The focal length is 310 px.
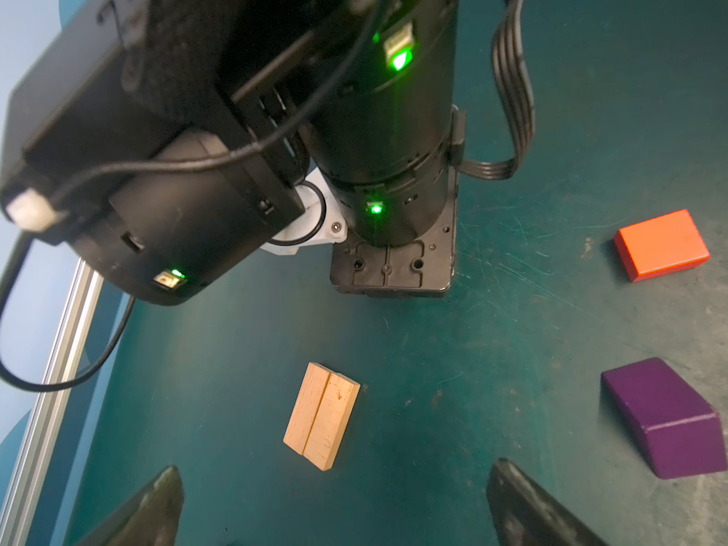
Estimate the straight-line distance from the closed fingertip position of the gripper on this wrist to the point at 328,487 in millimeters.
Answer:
203

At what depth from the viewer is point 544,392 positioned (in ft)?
0.702

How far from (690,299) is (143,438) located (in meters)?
0.562

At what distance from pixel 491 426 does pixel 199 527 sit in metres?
0.322

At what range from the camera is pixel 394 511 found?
22.8 centimetres

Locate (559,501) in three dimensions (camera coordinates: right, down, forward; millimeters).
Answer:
(121, 133, 194)

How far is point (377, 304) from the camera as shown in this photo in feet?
0.928

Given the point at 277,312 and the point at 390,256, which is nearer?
the point at 390,256

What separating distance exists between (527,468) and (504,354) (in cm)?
7.0

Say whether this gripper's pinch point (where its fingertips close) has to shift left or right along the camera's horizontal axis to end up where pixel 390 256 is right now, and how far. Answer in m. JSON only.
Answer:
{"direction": "right", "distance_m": 0.025}

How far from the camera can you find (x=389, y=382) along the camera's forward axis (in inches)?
10.18

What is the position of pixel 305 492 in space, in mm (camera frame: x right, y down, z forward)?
(-54, 187, 261)

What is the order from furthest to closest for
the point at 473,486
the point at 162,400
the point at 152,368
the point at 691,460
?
1. the point at 152,368
2. the point at 162,400
3. the point at 473,486
4. the point at 691,460

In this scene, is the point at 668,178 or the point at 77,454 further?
the point at 77,454

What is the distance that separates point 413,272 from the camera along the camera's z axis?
176 mm

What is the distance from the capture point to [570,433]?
202 millimetres

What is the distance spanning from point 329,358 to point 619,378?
0.688 ft

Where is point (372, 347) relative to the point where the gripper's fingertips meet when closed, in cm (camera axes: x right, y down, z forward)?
(1.7, 0.5, 18.4)

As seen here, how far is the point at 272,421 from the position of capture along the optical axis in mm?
295

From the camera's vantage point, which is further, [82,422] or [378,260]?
[82,422]

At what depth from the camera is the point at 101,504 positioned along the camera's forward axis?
379 millimetres

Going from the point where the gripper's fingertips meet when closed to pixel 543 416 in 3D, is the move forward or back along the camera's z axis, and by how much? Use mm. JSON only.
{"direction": "forward", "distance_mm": 122}

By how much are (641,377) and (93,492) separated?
65.4 centimetres

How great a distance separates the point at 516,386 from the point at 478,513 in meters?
0.085

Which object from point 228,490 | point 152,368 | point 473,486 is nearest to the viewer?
point 473,486

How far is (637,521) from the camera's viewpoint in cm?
17.9

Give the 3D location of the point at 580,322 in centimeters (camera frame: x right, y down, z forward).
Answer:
(14.2, 3.2, 21.8)
